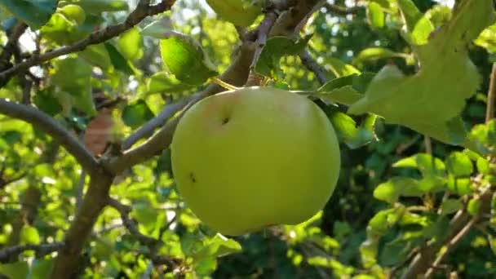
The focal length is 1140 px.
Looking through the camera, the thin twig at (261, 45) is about 54.1 cm away.
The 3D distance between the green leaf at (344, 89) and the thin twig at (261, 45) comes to 5.0 cm.
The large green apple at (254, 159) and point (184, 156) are 3.7 cm apart.
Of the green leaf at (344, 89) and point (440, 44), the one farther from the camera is the green leaf at (344, 89).
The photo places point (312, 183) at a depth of 50.3 cm.
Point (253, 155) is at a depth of 48.6 cm.
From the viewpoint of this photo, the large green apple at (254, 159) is 48.7 cm away.
